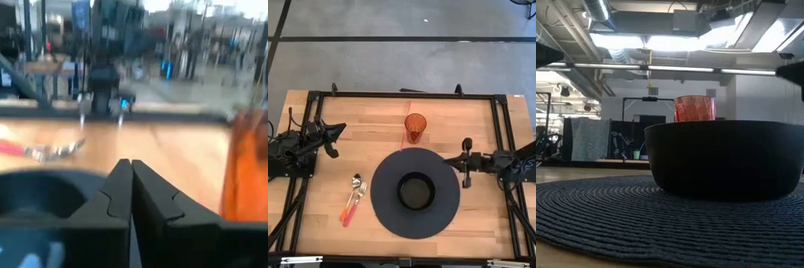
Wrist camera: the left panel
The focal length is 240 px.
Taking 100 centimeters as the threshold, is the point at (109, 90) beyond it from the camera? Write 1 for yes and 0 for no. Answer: 0
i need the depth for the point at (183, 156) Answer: 54.1 centimeters.
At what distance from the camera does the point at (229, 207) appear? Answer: 25.8 centimeters.
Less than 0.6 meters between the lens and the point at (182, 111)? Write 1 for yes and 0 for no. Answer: 0
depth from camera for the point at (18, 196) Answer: 32.0 centimeters.
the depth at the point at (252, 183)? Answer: 23.1 centimeters.
